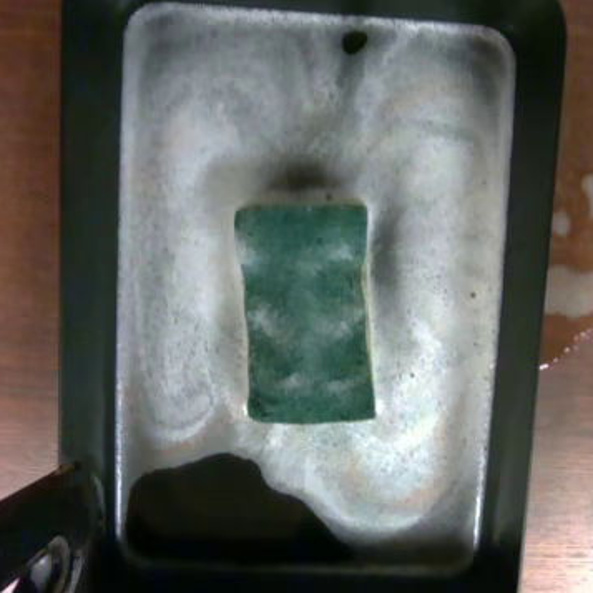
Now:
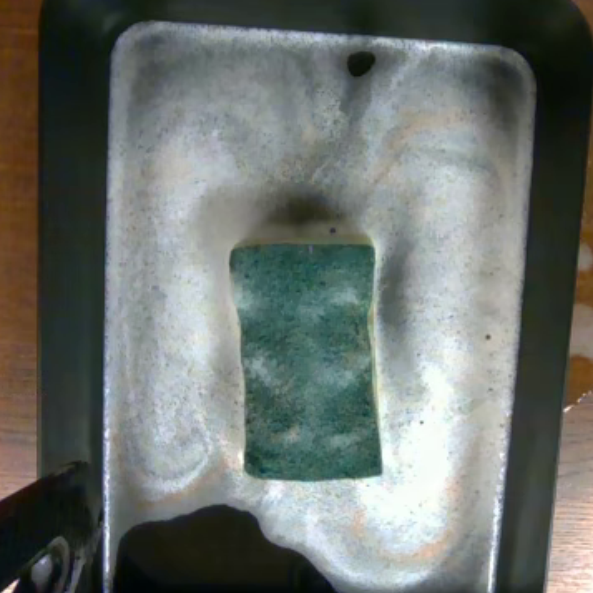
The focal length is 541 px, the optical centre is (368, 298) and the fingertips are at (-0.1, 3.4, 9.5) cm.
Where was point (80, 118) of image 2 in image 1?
[97, 90]
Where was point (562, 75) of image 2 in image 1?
[536, 53]
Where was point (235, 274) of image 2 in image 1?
[239, 233]
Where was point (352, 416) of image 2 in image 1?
[348, 364]
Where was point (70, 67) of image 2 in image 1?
[88, 42]
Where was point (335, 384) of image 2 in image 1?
[332, 334]
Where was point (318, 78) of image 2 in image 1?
[315, 56]
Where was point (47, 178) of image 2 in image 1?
[68, 143]
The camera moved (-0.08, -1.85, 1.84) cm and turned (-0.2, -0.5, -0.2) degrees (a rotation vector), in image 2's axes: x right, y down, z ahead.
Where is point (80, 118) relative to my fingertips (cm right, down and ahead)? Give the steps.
In image 1: (97, 90)
Lens distortion: small
With the camera's turn undone = (97, 90) rotated by (0.2, 0.5, 0.2) degrees = (103, 88)
Parallax in y = 88 − 118 = -30 px
Pixels from centre = 88 − 298 = -210 px
Depth = (focal length × move down − pixels from centre × move ahead) / parallax = (541 × (-1.85) − (-210) × 1.84) / (-30) = (-1000.85 − (-386.4)) / (-30) = -614.45 / (-30) = 20.5 cm
Right of the camera = (x − centre x) × depth / focal length = (80 − 368) × 20.5 / 541 = -10.9 cm
Down from the camera = (y − centre y) × depth / focal length = (118 − 298) × 20.5 / 541 = -6.8 cm
From the fingertips = (right, down, depth) − fingertips = (-10.9, -6.8, 20.5) − (-0.1, 3.4, 9.5) = (-10.8, -10.2, 11.0) cm
Would the fingertips close on that exact spot? no
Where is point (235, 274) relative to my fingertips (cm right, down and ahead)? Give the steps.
In image 1: (239, 233)
Lens distortion: small
With the camera's turn undone = (239, 233) rotated by (0.2, 0.5, 0.2) degrees = (244, 231)
Parallax in y = 231 − 274 = -43 px
Pixels from centre = 231 − 298 = -67 px
Depth = (focal length × move down − pixels from centre × move ahead) / parallax = (541 × (-1.85) − (-67) × 1.84) / (-43) = (-1000.85 − (-123.28)) / (-43) = -877.57 / (-43) = 20.4 cm
Right of the camera = (x − centre x) × depth / focal length = (235 − 368) × 20.4 / 541 = -5.0 cm
Down from the camera = (y − centre y) × depth / focal length = (274 − 298) × 20.4 / 541 = -0.9 cm
From the fingertips = (right, down, depth) − fingertips = (-5.0, -0.9, 20.4) − (-0.1, 3.4, 9.5) = (-4.9, -4.3, 10.9) cm
Would the fingertips close on that exact spot? no
